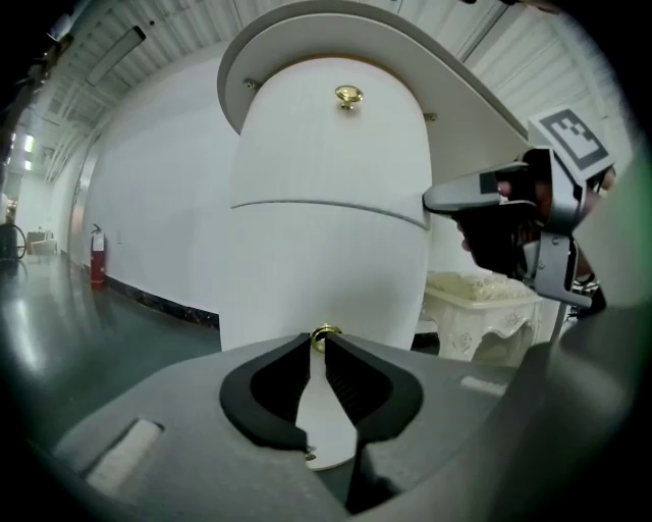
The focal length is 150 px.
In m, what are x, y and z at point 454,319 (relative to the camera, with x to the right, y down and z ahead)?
(0.206, 0.096, 0.191)

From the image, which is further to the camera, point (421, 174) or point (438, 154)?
point (438, 154)

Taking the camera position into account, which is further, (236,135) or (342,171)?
(236,135)

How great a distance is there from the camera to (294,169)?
0.12 metres

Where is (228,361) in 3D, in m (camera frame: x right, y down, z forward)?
(-0.048, 0.051, 0.062)

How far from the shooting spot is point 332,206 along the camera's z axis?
0.391 ft

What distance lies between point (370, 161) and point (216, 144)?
3.050 feet

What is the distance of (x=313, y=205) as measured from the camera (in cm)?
11.8

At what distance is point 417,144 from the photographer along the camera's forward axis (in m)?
0.14

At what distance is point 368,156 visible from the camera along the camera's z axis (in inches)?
4.82

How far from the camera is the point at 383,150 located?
0.411ft

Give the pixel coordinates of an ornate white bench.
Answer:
(499,327)

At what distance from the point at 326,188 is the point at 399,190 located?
0.241ft

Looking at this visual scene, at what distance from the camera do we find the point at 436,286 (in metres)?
0.24

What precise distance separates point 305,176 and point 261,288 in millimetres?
98

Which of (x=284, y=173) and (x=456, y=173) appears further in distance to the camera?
(x=456, y=173)

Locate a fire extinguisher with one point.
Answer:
[96,267]

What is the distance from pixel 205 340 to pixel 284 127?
812 millimetres

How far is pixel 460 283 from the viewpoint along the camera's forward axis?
0.21m
